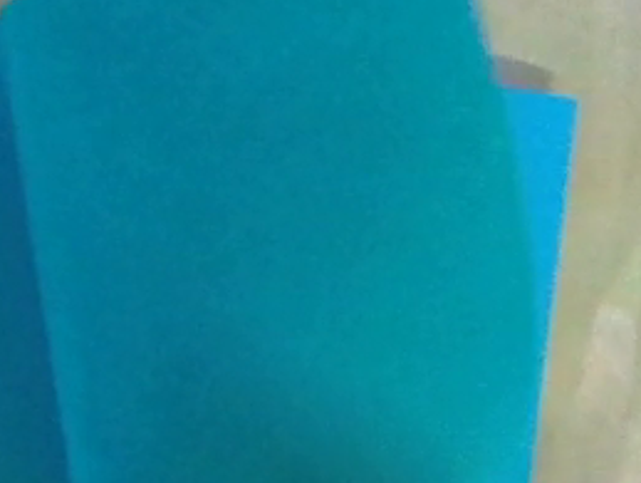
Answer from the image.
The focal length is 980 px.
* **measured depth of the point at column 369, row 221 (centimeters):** 8.0
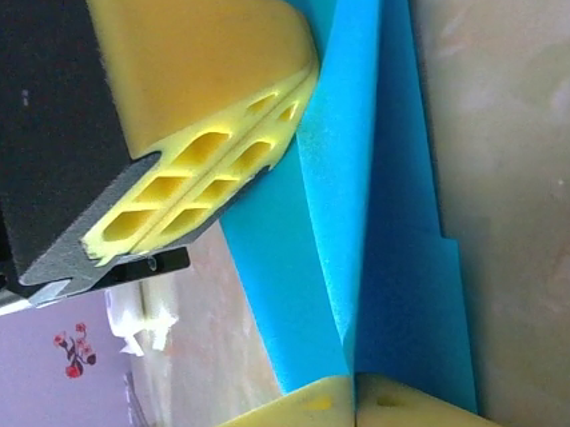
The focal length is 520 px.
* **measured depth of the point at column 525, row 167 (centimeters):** 6.5
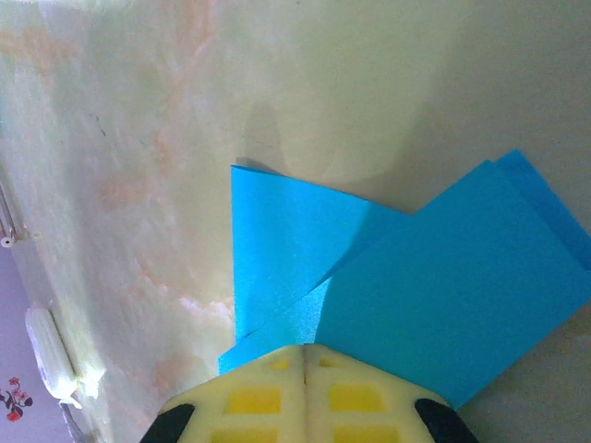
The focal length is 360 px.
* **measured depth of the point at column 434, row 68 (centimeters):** 5.4
